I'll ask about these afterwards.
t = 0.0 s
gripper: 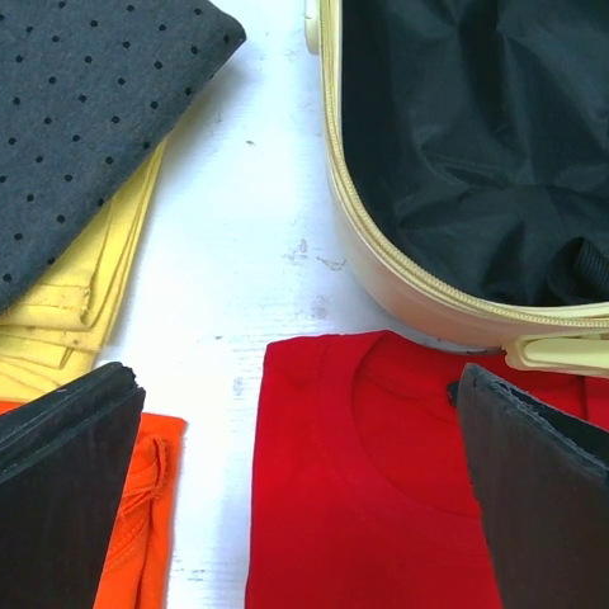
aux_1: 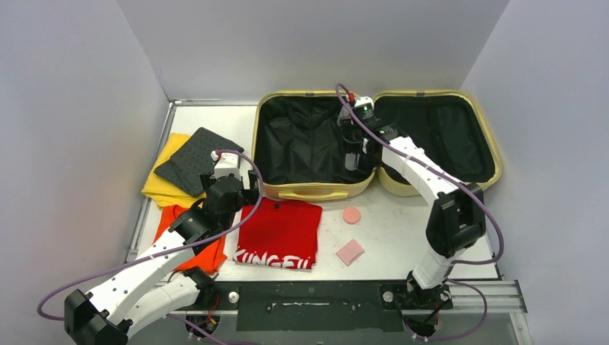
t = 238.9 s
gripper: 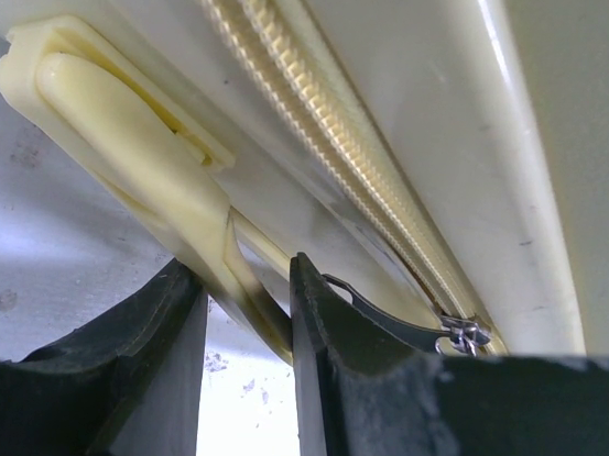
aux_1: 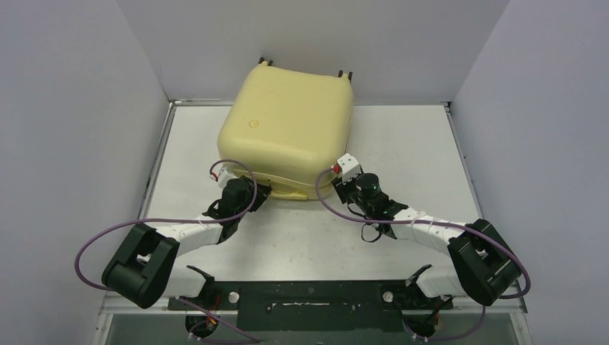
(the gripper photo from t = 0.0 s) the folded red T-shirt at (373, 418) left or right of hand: right
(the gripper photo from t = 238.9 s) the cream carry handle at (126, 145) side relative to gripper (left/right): left
